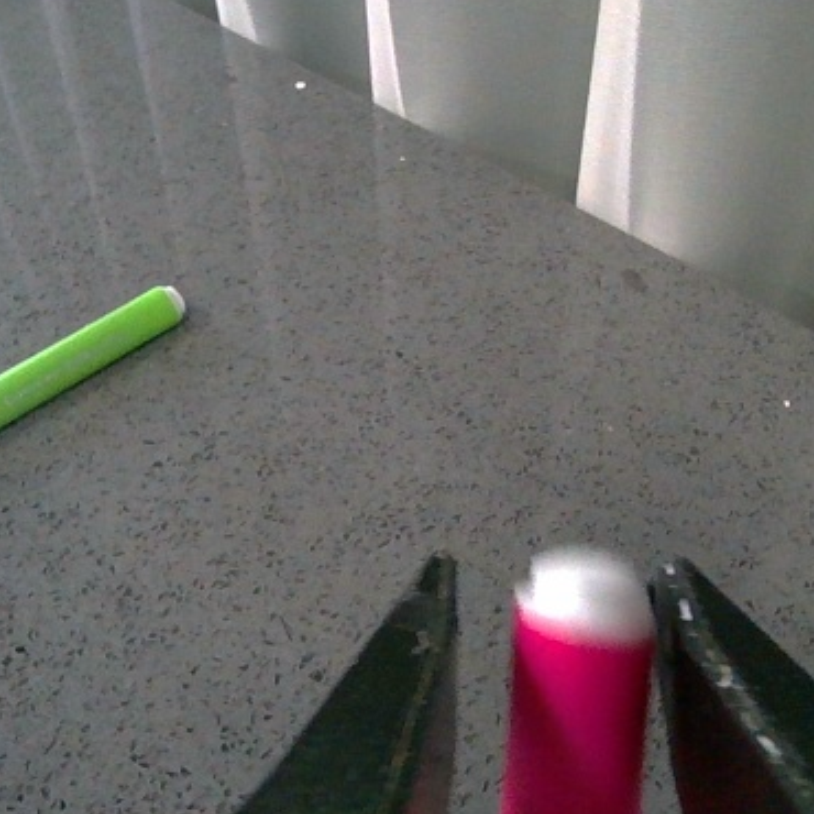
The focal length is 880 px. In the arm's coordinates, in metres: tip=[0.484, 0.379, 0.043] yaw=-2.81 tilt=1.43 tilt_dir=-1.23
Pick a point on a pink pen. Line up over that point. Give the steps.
Pink pen: pixel (581, 678)
Where the gripper would land: (536, 583)
Gap right in the image ≈ 0.003 m
Gap up in the image ≈ -0.015 m
Image right, in the arm's axes = (cos(yaw), sin(yaw)) = (cos(-2.81), sin(-2.81)) = (-0.946, -0.326)
Image up, in the arm's axes = (-sin(yaw), cos(yaw)) = (0.326, -0.946)
Move = gap right × image right + gap up × image up = 0.003 × (-0.946, -0.326) + (-0.015) × (0.326, -0.946) = (-0.008, 0.013) m
New position = tip + move = (0.484, 0.379) + (-0.008, 0.013) = (0.476, 0.392) m
Distance to move = √((-0.008)² + 0.013²) = 0.015 m
Lined up before the move (within 0.02 m)? 0.015 < 0.02, so yes
